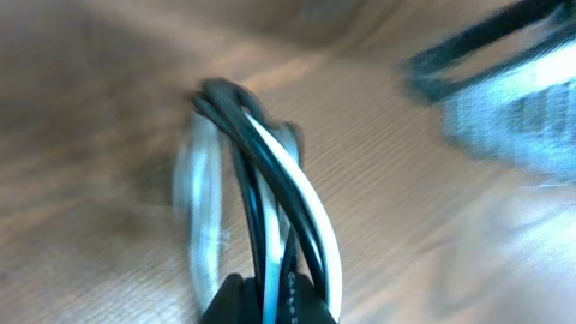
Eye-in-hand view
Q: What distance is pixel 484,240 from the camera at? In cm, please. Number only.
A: 34.8
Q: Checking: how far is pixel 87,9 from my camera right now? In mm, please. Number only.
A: 250
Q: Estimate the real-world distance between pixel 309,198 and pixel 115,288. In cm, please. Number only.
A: 18.3
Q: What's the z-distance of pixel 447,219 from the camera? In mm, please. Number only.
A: 336
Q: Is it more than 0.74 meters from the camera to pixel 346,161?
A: no
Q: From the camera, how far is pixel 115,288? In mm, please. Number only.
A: 227
